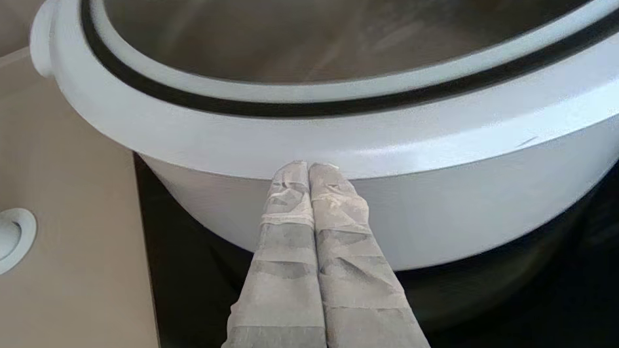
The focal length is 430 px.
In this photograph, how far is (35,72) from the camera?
40.8 centimetres

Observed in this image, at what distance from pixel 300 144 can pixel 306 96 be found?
0.020 meters

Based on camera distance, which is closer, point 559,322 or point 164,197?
point 559,322

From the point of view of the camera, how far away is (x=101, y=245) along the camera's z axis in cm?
28.2

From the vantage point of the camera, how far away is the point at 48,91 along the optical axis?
1.313ft

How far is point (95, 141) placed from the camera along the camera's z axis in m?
0.348

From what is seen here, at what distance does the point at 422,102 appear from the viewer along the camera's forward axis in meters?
0.139

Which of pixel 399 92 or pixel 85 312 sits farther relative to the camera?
pixel 85 312

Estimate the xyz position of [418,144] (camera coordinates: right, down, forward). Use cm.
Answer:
(3.3, -0.9, 13.5)

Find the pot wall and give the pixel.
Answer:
(475, 216)

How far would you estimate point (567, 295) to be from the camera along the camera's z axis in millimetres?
220

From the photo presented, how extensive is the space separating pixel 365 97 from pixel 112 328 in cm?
20.4

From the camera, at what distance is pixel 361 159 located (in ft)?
0.455

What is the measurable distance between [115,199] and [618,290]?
1.012 ft

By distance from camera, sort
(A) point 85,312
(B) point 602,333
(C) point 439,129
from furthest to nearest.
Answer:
1. (A) point 85,312
2. (B) point 602,333
3. (C) point 439,129

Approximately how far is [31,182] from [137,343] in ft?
0.610

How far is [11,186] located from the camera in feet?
1.096

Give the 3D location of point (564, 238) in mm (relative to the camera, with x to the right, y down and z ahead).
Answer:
(134, 34, 235)
